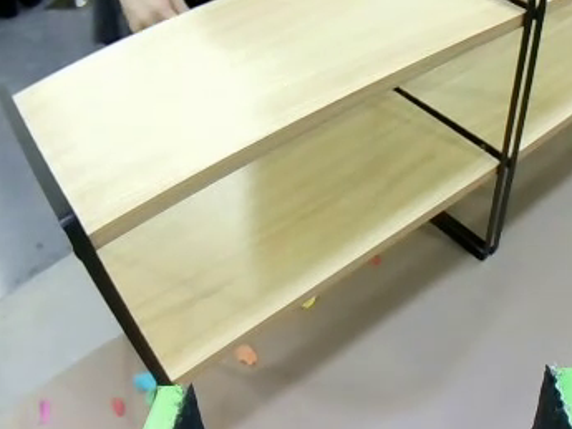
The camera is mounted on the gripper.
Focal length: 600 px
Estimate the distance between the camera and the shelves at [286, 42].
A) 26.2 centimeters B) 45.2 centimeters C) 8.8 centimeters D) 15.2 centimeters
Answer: B
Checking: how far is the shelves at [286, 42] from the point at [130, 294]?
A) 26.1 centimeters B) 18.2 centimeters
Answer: A
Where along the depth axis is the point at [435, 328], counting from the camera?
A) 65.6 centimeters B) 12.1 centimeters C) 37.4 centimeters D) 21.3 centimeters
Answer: A
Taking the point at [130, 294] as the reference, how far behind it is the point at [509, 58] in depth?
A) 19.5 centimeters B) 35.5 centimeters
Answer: A
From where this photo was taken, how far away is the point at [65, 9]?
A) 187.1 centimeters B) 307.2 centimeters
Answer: B
